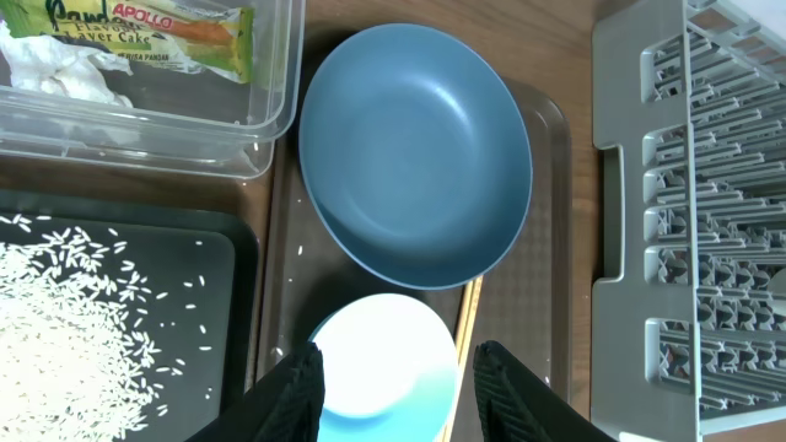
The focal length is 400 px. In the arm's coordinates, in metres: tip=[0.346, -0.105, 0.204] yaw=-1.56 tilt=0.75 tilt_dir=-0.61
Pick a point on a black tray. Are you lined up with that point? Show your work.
Black tray: pixel (162, 232)
Where the gripper would land if lowered vertically: (255, 304)
Error right in the image ≈ -0.058 m
Error up in the image ≈ 0.046 m
Image right, in the arm's axes = (cos(yaw), sin(yaw)) = (cos(-1.56), sin(-1.56)) = (0.011, -1.000)
Image up, in the arm's axes = (-sin(yaw), cos(yaw)) = (1.000, 0.011)
Move = error right · image right + error up · image up = -0.058 · (0.011, -1.000) + 0.046 · (1.000, 0.011) = (0.045, 0.059) m
Goal = tip + move = (0.346, -0.105) + (0.045, 0.059) = (0.391, -0.046) m
Distance to move = √(0.045² + 0.059²) = 0.074 m
Lined up (within 0.02 m)? 0.074 ≥ 0.02, so no
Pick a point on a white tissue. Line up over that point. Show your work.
White tissue: pixel (55, 66)
Where the gripper would land if lowered vertically: (255, 304)
Error right in the image ≈ -0.111 m
Error up in the image ≈ 0.126 m
Image right, in the arm's axes = (cos(yaw), sin(yaw)) = (cos(-1.56), sin(-1.56)) = (0.011, -1.000)
Image up, in the arm's axes = (-sin(yaw), cos(yaw)) = (1.000, 0.011)
Move = error right · image right + error up · image up = -0.111 · (0.011, -1.000) + 0.126 · (1.000, 0.011) = (0.125, 0.112) m
Goal = tip + move = (0.346, -0.105) + (0.125, 0.112) = (0.471, 0.007) m
Distance to move = √(0.125² + 0.112²) = 0.168 m
Lined up before the move (within 0.02 m)? 0.168 ≥ 0.02, so no
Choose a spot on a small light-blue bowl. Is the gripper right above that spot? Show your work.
Small light-blue bowl: pixel (415, 160)
Where the gripper would land if lowered vertically: (255, 304)
Error right in the image ≈ 0.128 m
Error up in the image ≈ 0.119 m
Image right, in the arm's axes = (cos(yaw), sin(yaw)) = (cos(-1.56), sin(-1.56)) = (0.011, -1.000)
Image up, in the arm's axes = (-sin(yaw), cos(yaw)) = (1.000, 0.011)
Move = error right · image right + error up · image up = 0.128 · (0.011, -1.000) + 0.119 · (1.000, 0.011) = (0.120, -0.127) m
Goal = tip + move = (0.346, -0.105) + (0.120, -0.127) = (0.466, -0.232) m
Distance to move = √(0.120² + (-0.127)²) = 0.175 m
Lined up (within 0.02 m)? 0.175 ≥ 0.02, so no
